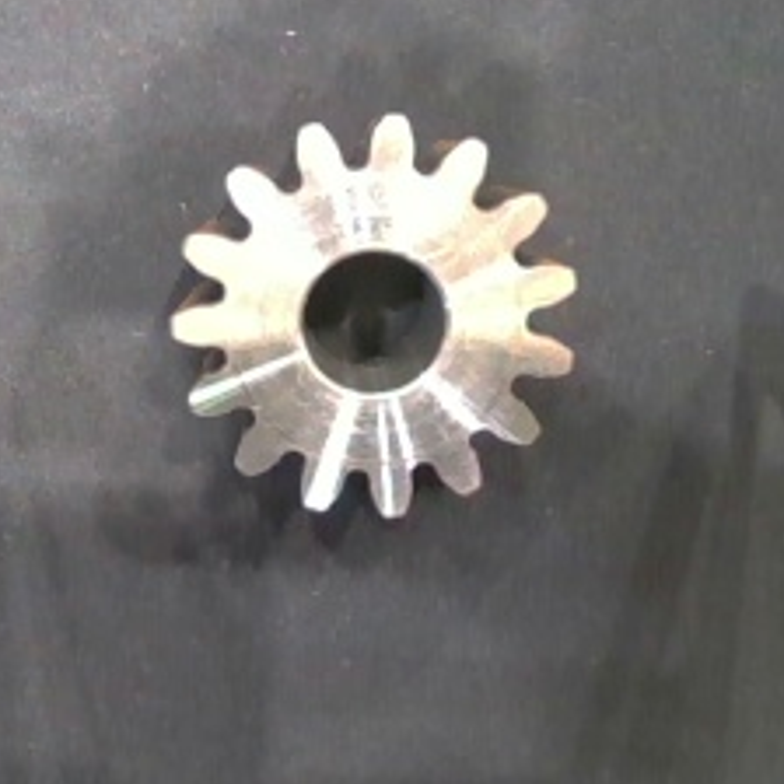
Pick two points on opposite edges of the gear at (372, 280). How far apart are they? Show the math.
Actual size ≈ 3.8 cm
Edges: (372, 134), (372, 495)
Size in pixels = 495 − 134 = 361 px
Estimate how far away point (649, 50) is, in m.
0.14
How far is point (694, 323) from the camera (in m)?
0.14
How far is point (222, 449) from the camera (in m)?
0.15
